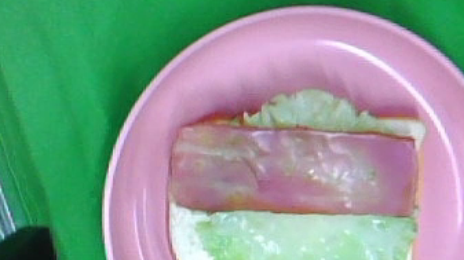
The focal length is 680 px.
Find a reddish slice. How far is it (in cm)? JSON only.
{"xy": [304, 171], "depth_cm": 34.7}
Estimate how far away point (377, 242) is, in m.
0.353
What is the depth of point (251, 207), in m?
0.347
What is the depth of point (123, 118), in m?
0.368
